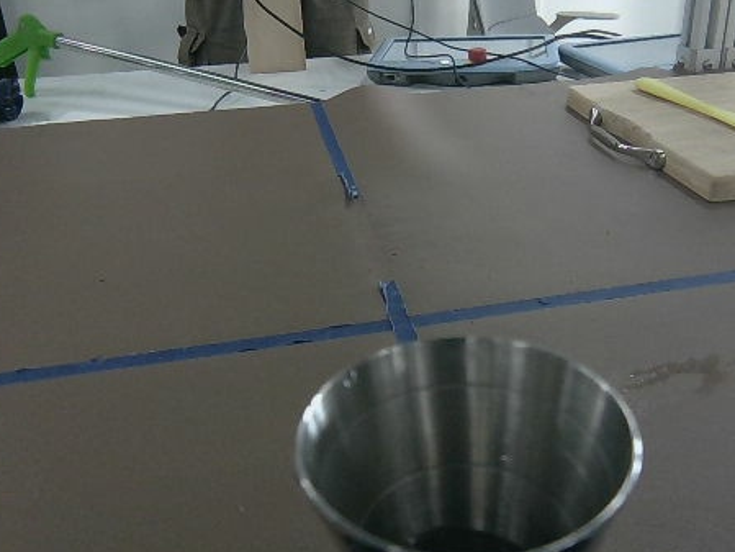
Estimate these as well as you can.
1. Camera-to-spot at (338, 67) range in cm?
128.6
2. How far away does the spot at (722, 321) sit from the point where this was shot in cm?
34.2
3. Which lies at the greater depth: the spot at (663, 130) or the spot at (69, 90)?
spot at (69, 90)
